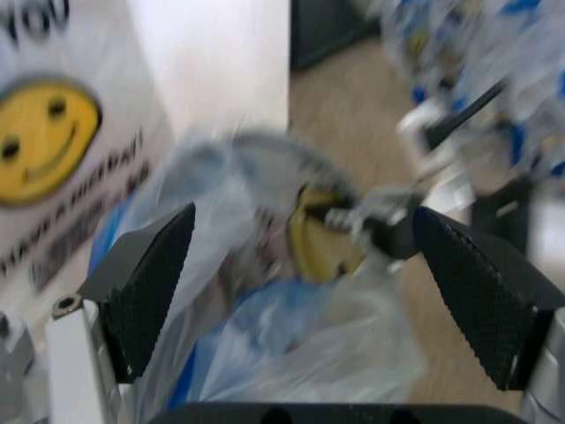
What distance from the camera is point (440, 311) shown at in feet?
2.090

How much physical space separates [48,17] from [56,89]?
5.4cm

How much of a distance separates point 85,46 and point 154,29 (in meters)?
0.102

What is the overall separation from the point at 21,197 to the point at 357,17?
3.677 ft

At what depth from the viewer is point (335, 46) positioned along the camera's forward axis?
1037 mm

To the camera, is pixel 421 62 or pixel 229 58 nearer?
pixel 229 58

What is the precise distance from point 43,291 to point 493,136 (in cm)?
102.0

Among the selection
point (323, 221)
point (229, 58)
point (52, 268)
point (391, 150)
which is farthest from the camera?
point (391, 150)

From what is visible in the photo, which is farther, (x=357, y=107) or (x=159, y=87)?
(x=357, y=107)

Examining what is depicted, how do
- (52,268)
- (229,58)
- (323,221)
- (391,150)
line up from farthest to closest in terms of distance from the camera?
(391,150) > (229,58) > (52,268) > (323,221)

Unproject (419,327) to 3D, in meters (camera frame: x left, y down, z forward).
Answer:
(-0.305, 0.187, 0.624)

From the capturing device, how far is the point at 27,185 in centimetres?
30.7

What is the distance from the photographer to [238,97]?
23.67 inches

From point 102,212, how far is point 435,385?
64.5 centimetres

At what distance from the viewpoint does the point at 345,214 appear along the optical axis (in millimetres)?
283

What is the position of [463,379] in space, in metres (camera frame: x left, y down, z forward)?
(-0.371, 0.253, 0.578)

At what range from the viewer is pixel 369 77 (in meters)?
1.015

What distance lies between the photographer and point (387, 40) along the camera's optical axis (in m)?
1.086

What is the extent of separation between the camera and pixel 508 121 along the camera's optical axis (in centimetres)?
76.9

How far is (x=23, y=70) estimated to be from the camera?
0.276 metres

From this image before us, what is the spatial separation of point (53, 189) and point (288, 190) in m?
0.275

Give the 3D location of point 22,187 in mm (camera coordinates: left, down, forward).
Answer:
(277, -21, 304)

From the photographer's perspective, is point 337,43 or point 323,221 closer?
point 323,221
